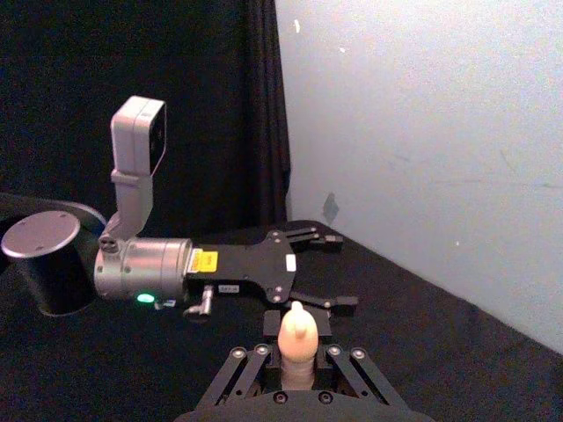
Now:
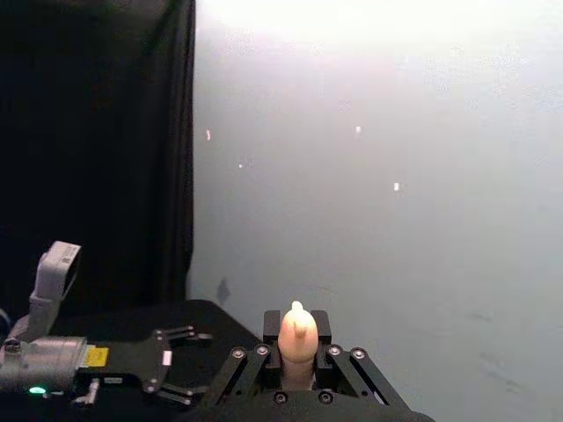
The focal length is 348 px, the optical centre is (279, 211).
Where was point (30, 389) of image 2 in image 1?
[138, 297]
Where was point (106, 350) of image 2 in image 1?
[215, 254]
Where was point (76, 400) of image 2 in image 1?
[189, 310]
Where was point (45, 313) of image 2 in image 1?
[135, 198]
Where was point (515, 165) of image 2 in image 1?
out of view
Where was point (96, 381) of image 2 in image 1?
[209, 288]
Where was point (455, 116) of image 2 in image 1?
out of view
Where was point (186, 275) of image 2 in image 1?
[285, 197]
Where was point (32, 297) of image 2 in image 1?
[115, 174]
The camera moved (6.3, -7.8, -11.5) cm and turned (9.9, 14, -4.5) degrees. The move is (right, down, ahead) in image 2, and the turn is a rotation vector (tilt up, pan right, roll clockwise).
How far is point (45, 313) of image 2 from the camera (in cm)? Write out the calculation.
Same point in image 1: (135, 198)
Lens distortion: small
Without the rotation = (135, 198) rotated by (-9.9, -14, 4.5) degrees = (20, 244)
Shift in y = 244 − 313 = -69 px
Pixels from centre = 244 − 211 = 33 px
Depth = (focal length × move down − pixels from centre × move ahead) ÷ shift = (348 × (-7.8) − 33 × (-11.5)) ÷ (-69) = (-2714.4 − (-379.5)) ÷ (-69) = -2334.9 ÷ (-69) = 33.8 cm
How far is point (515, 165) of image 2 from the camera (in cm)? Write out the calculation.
Same point in image 1: out of view, so can't triangulate
Depth ≈ 36.6 cm
